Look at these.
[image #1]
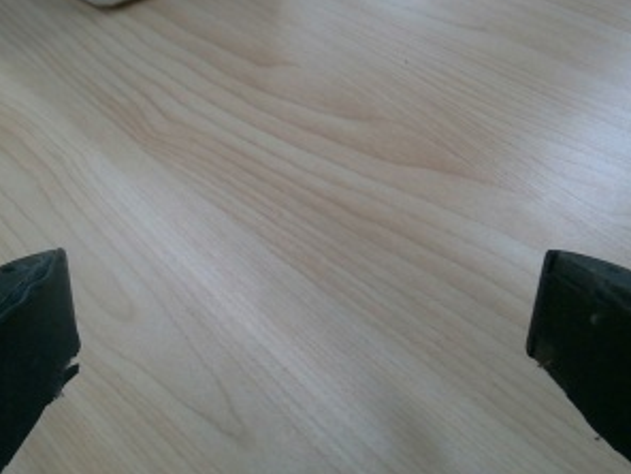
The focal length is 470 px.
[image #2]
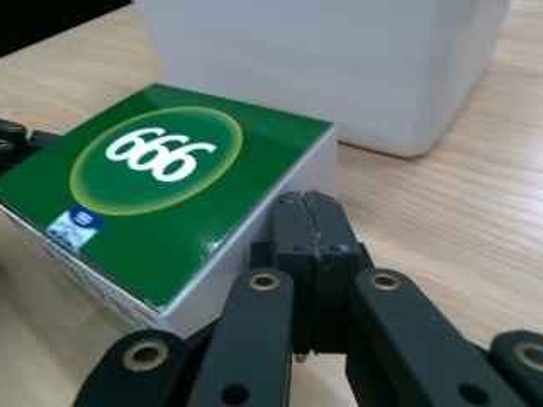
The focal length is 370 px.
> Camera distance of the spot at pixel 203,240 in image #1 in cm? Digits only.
15.2
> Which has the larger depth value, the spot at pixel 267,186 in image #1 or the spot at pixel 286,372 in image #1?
spot at pixel 267,186 in image #1
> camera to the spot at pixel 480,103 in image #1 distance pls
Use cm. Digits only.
21.4
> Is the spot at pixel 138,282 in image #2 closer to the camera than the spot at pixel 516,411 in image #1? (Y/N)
Y.
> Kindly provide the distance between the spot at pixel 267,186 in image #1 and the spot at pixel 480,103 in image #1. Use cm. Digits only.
10.8
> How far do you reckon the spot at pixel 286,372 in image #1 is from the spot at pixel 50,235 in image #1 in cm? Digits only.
9.0
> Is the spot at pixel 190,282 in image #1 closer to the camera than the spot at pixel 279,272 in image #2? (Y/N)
N.
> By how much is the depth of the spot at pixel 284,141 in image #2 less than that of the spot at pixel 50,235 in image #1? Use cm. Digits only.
2.5
